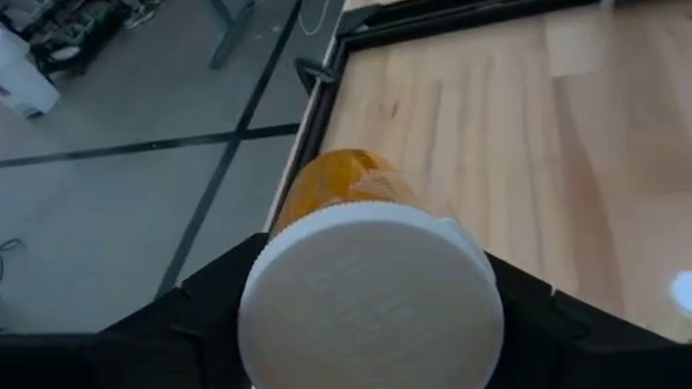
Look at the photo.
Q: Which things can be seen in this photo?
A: An orange bottle with a white cap, dark gripper fingers, a wooden surface with a black edge, and a grey floor with dark lines.
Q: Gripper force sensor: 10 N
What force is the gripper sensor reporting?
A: 10 N
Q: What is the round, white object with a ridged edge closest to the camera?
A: A bottle cap
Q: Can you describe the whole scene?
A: A translucent orange bottle with a white cap is held between dark gripper fingers, close to the camera. Behind it is a light wooden surface with a black strip along its edge. To the left is a grey floor crossed by dark lines, with some clutter in the far corner.
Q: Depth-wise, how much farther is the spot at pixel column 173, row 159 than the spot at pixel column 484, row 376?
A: roughly 209.0 centimetres
